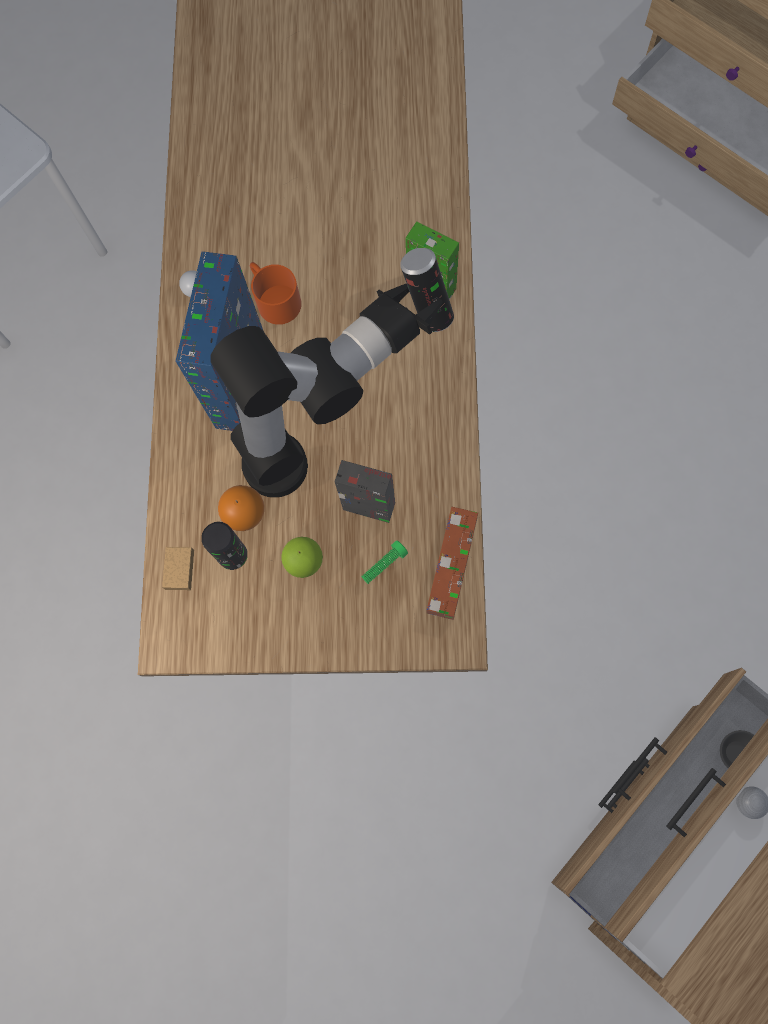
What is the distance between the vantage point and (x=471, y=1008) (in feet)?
7.24

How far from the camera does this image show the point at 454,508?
1651 millimetres

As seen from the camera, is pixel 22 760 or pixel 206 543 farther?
pixel 22 760

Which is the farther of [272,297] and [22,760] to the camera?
[22,760]

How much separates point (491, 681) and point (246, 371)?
1.33 meters

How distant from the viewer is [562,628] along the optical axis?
95.69 inches

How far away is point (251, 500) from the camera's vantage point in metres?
1.64

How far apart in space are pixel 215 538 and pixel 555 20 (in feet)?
7.23

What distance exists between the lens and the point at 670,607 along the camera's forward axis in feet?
7.98

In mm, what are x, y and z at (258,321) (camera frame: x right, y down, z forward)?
(-223, -339, 1713)

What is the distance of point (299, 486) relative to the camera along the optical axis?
1.71 m

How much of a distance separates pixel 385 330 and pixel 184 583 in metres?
0.57

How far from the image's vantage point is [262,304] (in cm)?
173.3

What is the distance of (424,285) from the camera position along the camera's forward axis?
1412 millimetres

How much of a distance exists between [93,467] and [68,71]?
4.229ft

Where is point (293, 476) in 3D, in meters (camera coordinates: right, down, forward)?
(-0.158, -0.062, 1.680)

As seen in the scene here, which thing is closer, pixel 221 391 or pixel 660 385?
pixel 221 391

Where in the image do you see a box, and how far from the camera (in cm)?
(365, 491), 153.4 cm
